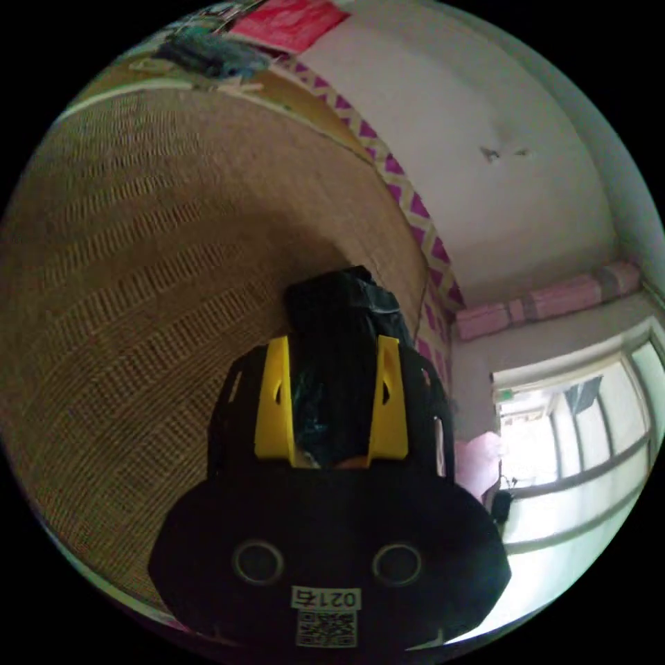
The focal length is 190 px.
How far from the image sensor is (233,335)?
0.212 metres

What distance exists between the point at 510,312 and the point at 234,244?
5.408ft

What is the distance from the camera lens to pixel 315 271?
355mm

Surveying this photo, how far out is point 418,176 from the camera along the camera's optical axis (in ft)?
3.783

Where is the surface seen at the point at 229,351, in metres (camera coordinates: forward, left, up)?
(0.204, 0.118, -0.016)

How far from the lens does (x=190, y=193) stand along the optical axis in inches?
7.22

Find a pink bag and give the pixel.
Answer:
(478, 457)

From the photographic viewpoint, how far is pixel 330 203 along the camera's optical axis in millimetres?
474

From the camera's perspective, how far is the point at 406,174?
1.179 metres

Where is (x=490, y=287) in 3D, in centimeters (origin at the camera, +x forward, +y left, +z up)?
(138.1, -137.7, 43.8)

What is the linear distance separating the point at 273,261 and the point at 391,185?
5.207 feet

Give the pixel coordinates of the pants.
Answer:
[339, 308]

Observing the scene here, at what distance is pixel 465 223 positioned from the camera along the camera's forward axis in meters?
1.206

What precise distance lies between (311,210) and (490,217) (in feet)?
5.282

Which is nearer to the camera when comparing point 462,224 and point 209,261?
point 209,261

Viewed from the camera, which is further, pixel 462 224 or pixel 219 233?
pixel 462 224

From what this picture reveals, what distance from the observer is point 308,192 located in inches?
15.93

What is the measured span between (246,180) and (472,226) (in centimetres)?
168.3

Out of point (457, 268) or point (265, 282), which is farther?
point (457, 268)
